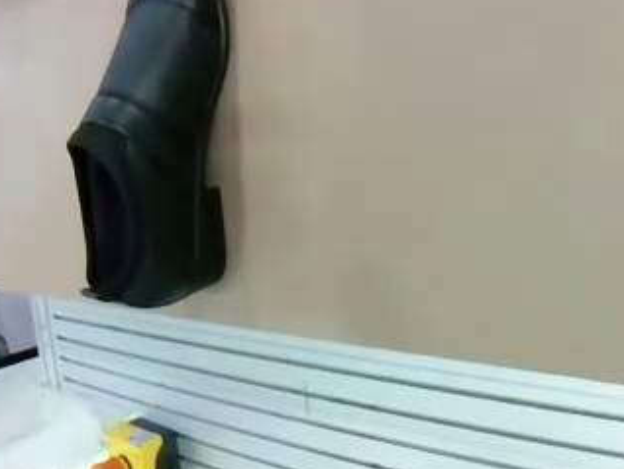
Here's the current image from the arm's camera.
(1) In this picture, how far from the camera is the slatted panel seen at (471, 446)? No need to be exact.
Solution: about 57 centimeters
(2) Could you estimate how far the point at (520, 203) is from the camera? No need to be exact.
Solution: about 37 centimeters
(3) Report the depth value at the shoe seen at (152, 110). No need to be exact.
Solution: about 45 centimeters
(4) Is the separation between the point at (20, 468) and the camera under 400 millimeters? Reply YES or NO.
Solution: NO
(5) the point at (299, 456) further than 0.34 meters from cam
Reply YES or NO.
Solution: YES
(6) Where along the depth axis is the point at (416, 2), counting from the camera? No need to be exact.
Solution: about 39 centimeters
